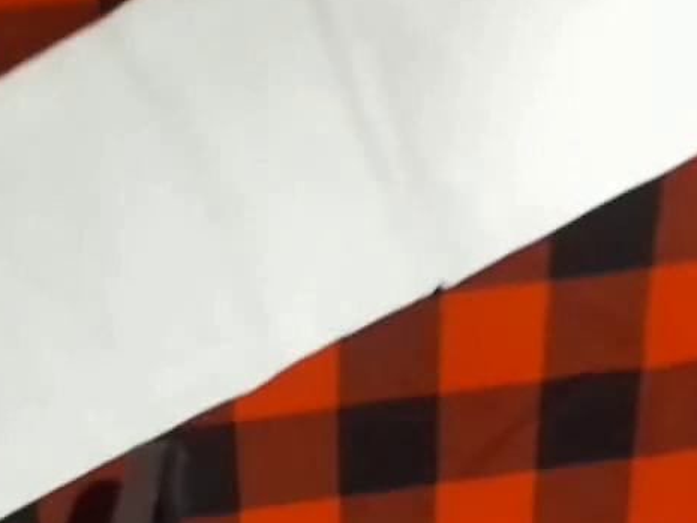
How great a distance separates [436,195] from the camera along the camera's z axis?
1.358 feet

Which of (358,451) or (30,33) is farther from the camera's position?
(358,451)

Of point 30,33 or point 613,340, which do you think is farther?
point 613,340

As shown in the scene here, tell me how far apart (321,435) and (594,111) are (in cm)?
16.1

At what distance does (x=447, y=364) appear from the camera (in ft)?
1.434

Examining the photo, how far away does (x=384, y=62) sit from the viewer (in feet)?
1.305

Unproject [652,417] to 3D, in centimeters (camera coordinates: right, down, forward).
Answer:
(12.4, 6.4, 45.5)

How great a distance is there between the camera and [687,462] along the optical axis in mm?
463

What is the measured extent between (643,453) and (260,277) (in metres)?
0.177

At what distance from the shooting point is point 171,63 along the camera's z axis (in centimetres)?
39.0

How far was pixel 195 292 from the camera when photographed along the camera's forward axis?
1.358ft

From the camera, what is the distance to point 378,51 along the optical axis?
39.6 cm

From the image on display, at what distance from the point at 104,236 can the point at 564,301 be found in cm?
17.9

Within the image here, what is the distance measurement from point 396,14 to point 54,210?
140 mm

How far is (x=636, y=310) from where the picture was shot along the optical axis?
1.445ft

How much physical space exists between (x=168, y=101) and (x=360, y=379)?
131mm

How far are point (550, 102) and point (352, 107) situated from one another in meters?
0.069

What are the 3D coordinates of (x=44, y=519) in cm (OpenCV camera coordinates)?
(-12.4, 10.5, 43.3)

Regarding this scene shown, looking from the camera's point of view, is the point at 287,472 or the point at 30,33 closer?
the point at 30,33

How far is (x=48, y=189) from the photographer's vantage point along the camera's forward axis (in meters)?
0.396

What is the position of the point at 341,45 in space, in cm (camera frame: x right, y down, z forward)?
(-0.3, -7.5, 39.4)
